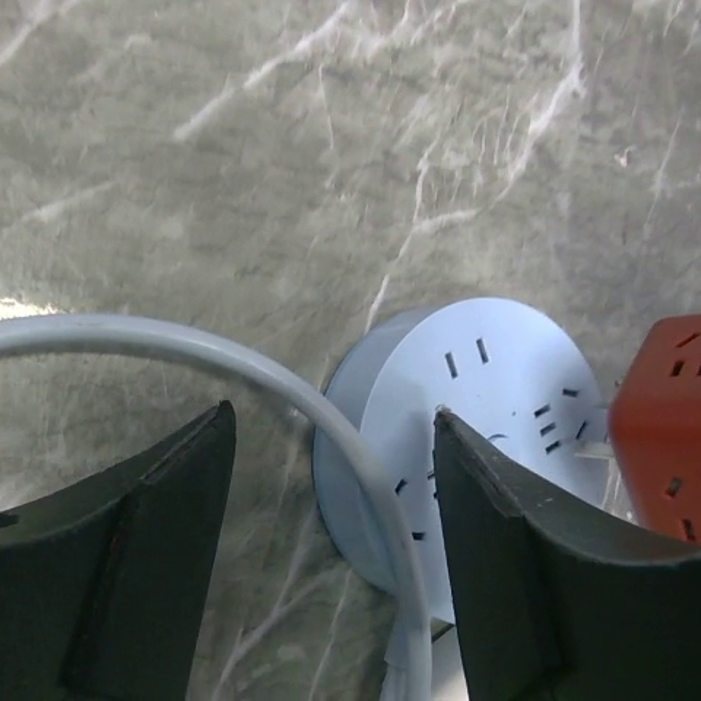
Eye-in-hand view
(1) Which direction, left or right, aligns the end effector with the round pale blue socket hub seen at (x=489, y=358)?
Solution: Right
(2) how much further forward from the fingertips to the round pale blue socket hub seen at (x=489, y=358)
Solution: 3.0 cm
